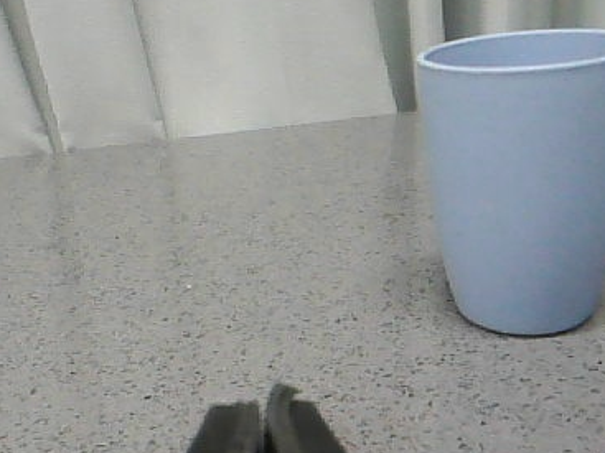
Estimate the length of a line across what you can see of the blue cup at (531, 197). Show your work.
Real size ≈ 12.1 cm
Edges: (531, 30), (531, 335)
Size in pixels = 335 − 30 = 305 px
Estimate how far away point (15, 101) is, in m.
0.66
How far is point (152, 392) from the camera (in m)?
0.30
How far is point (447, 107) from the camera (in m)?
0.28
